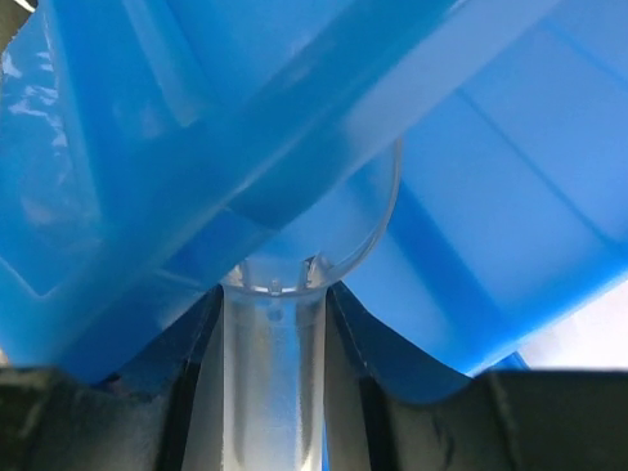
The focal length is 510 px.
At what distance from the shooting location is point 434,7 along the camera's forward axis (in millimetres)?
67

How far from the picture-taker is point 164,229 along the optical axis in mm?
82

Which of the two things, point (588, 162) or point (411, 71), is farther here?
point (588, 162)

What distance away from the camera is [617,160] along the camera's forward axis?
0.537 ft

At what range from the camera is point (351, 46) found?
0.07 metres

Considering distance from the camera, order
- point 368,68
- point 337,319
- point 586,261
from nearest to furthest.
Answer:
point 368,68 < point 337,319 < point 586,261

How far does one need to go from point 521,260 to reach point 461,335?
33 mm

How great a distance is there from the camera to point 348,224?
133 mm

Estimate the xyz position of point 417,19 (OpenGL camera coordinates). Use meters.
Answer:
(0.014, 0.029, -0.068)

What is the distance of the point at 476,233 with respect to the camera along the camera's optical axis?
183mm

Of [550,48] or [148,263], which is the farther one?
[550,48]

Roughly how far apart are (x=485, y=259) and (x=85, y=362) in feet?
0.44

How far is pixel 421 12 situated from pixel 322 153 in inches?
0.95

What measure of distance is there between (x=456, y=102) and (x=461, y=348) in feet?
0.29

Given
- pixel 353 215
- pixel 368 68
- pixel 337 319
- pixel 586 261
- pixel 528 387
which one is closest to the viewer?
pixel 528 387

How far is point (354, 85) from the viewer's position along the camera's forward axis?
7.2cm

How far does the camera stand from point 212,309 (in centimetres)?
10.8

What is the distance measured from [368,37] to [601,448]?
0.06 m

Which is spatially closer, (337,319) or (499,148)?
(337,319)

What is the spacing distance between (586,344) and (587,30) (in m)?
0.50

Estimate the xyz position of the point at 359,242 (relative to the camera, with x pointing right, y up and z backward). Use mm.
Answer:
(12, -2, -133)

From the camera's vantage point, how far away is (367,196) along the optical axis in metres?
0.13

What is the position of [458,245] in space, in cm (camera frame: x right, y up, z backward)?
(5.2, -0.3, -18.6)
